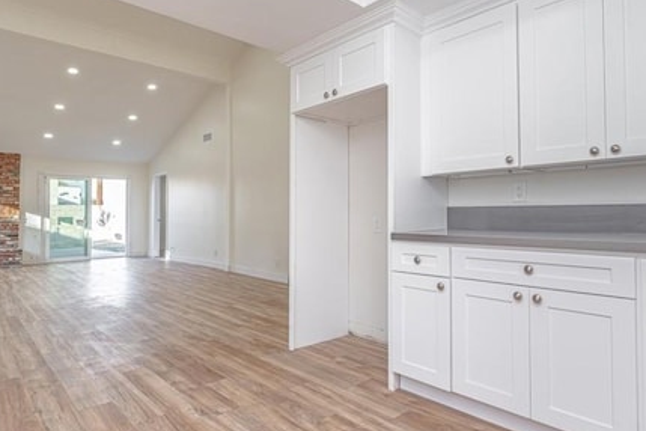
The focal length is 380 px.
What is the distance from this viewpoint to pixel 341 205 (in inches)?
137

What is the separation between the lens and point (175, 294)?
5646 millimetres

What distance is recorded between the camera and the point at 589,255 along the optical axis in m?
1.49

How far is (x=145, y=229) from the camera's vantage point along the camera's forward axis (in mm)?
11388

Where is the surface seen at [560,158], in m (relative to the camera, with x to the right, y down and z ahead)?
(1.26, -0.30, 1.89)

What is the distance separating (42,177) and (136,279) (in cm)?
483

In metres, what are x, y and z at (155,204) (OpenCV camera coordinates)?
(-4.45, -0.27, 11.23)

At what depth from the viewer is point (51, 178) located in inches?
401

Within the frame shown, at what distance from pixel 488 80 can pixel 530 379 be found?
166cm

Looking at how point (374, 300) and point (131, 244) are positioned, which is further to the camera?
point (131, 244)

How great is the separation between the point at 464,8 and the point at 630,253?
5.72ft

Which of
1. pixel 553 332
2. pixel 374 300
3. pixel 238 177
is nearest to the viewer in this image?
pixel 553 332

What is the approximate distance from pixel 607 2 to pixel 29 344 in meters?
4.72

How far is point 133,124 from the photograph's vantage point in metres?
9.25

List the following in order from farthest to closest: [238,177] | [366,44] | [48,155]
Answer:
[48,155] > [238,177] > [366,44]

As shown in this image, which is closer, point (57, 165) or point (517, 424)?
point (517, 424)

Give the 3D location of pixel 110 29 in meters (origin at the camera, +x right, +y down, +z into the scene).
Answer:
(-3.17, -2.83, 6.50)

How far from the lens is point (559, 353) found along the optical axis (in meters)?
1.55

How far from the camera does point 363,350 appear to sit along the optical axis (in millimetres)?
3044

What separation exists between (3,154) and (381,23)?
10.2 metres

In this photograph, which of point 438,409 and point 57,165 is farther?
point 57,165

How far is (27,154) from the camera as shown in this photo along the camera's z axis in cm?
980

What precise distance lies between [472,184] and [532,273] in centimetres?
101
